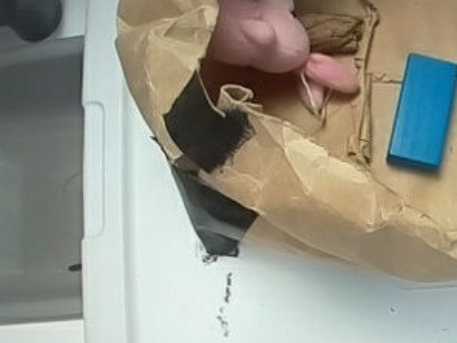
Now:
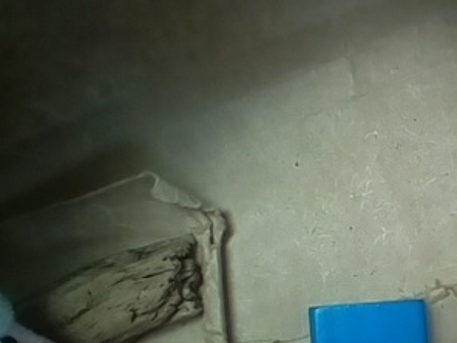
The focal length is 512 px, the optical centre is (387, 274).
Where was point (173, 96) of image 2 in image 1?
out of view
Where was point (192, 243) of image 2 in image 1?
[361, 20]
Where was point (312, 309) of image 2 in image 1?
[410, 54]
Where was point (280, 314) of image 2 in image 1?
[389, 65]
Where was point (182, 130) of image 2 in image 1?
out of view
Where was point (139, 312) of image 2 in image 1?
[335, 34]
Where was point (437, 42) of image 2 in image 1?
out of view
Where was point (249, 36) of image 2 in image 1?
out of view
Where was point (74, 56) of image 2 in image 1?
out of view
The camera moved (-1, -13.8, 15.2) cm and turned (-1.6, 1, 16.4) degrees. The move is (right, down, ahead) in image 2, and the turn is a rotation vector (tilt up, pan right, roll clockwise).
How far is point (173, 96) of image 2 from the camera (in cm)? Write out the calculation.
Match in image 1: out of view, so can't triangulate
Estimated depth ≈ 14.0 cm
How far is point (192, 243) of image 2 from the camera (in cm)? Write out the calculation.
Match in image 1: (361, 20)
Lens distortion: small
Corrected for the turn = (361, 20) rotated by (1.6, -1, -16.4) degrees = (278, 21)
Disparity in y = 21 - 243 = -222 px
Pixels from centre = 21 - 274 = -253 px
Depth = (focal length × move down - pixels from centre × move ahead) / disparity = (512 × (-13.8) - (-253) × 15.2) / (-222) = (-7065.6 - (-3845.6)) / (-222) = -3220 / (-222) = 14.5 cm
